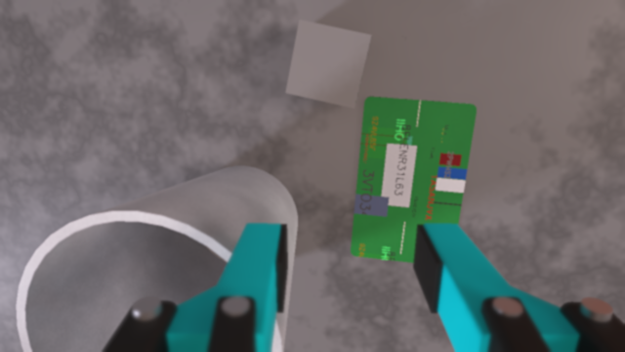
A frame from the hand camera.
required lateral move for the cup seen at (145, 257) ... Left
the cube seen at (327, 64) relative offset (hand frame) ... Left 0.4 cm, up 3.7 cm and forward 8.9 cm
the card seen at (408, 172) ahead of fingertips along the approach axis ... 10.8 cm
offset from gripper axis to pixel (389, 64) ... Right 2.7 cm and up 3.4 cm
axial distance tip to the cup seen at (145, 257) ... 7.2 cm
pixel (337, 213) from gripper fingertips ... 11.9 cm
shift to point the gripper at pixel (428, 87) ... Right 4.6 cm and up 2.3 cm
